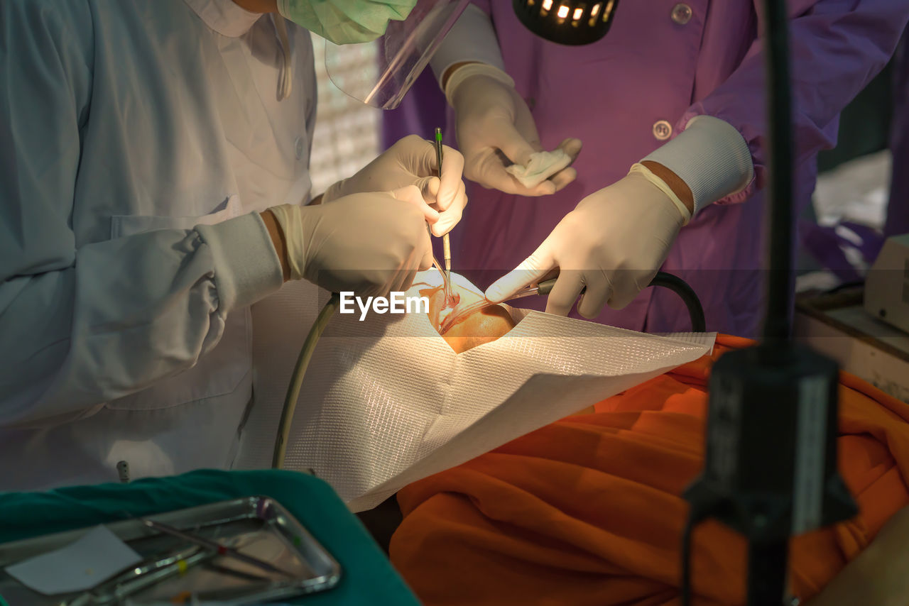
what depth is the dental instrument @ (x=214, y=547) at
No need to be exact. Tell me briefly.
Somewhere near 85 cm.

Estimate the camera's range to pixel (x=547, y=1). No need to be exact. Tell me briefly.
It's 107 cm away.

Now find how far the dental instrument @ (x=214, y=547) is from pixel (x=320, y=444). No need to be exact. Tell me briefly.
Close to 40 cm.

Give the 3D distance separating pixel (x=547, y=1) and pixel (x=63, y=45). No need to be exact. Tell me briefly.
50 cm

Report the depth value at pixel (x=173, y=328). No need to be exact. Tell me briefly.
About 112 cm.

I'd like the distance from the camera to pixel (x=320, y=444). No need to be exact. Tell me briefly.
The depth is 125 cm.

